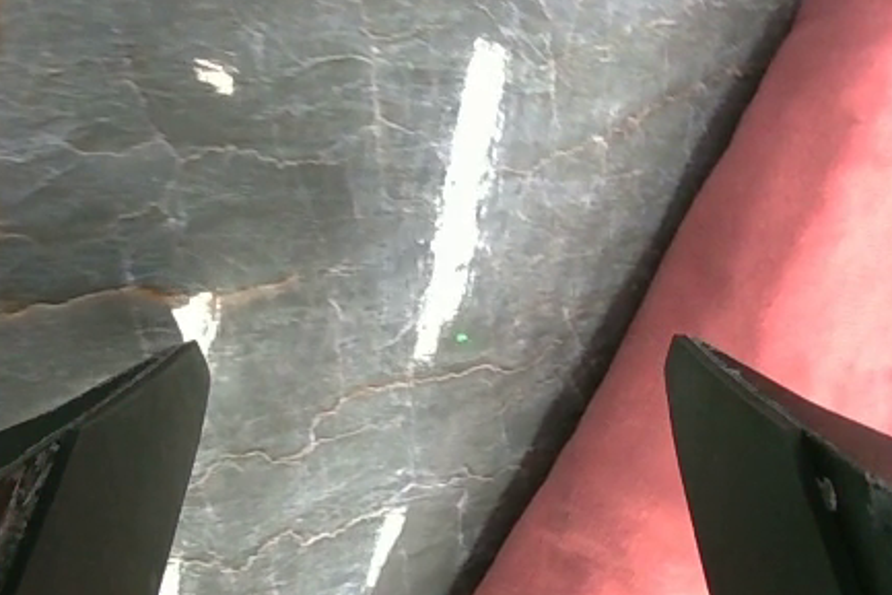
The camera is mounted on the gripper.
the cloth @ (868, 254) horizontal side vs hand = right
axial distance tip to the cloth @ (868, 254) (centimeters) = 5
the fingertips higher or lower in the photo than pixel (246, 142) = lower
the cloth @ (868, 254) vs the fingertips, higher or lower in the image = higher
